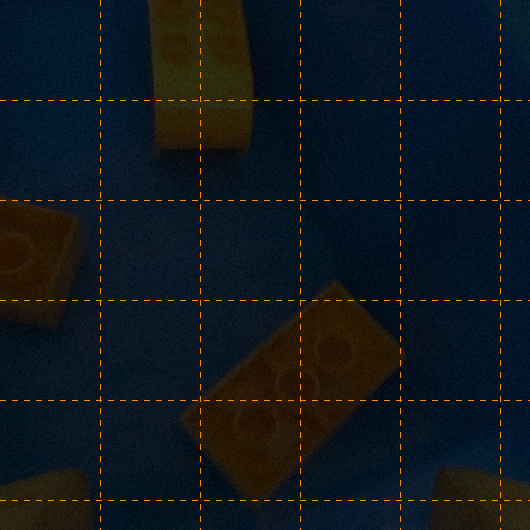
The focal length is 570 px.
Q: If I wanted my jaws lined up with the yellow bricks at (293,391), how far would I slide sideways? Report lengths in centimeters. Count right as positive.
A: 1.0
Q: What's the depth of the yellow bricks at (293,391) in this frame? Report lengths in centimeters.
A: 16.2
